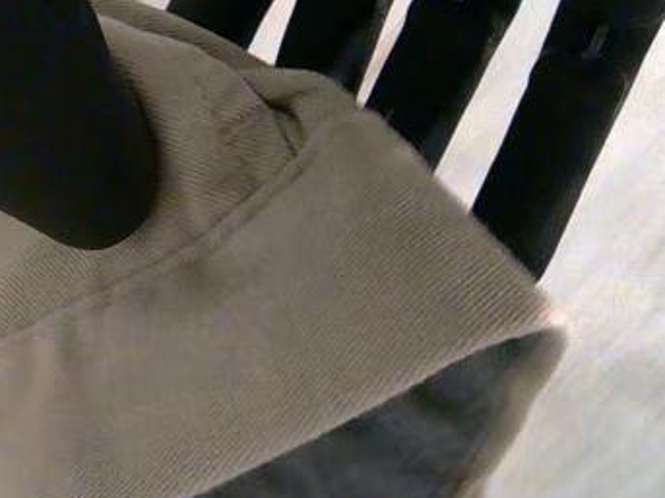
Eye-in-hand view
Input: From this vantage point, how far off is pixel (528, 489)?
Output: Around 0.513 metres.
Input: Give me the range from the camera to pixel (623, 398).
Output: Around 0.536 metres.
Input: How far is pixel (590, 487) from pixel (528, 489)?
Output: Around 0.040 metres.
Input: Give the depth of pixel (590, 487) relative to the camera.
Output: Around 0.513 metres.
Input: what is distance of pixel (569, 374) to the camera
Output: Around 0.547 metres.
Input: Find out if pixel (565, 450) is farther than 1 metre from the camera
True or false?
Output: False.
